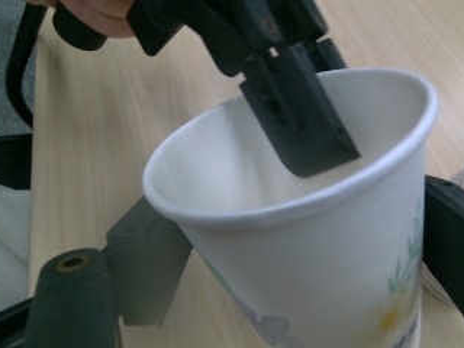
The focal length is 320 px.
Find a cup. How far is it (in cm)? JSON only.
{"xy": [308, 242], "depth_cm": 5.3}
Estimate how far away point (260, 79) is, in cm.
8.6
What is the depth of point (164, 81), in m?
0.23
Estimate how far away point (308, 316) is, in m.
0.07
